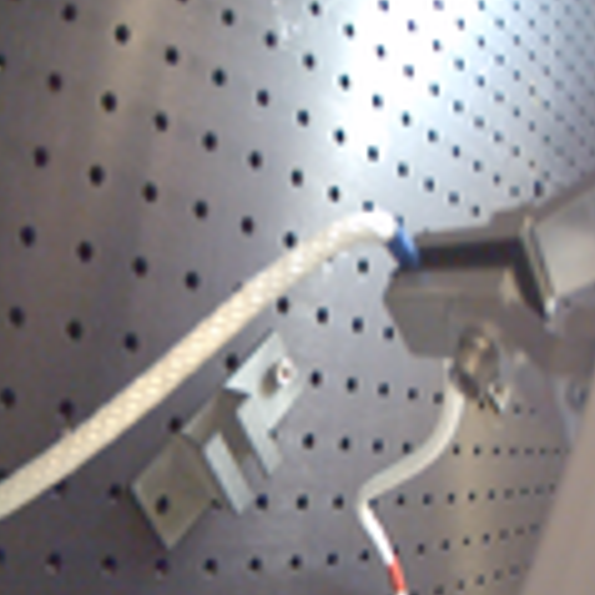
The distance of the surface at (37,214) from the surface at (204,526) is about 12.7 cm.
As far as I can tell, the surface at (184,73) is 22.8 cm from the camera.
The distance from the camera to the surface at (592,63) is 48.3 cm.
Looking through the camera, the surface at (204,526) is about 23.3 cm away.
Given the surface at (229,179) and the surface at (37,214), the farther one from the lens is the surface at (229,179).
The picture puts the surface at (431,37) at a depth of 32.5 cm.
Looking through the camera, the surface at (229,279) is about 24.2 cm away.
The segment joining the surface at (229,179) and the surface at (431,37) has a length of 16.9 cm.
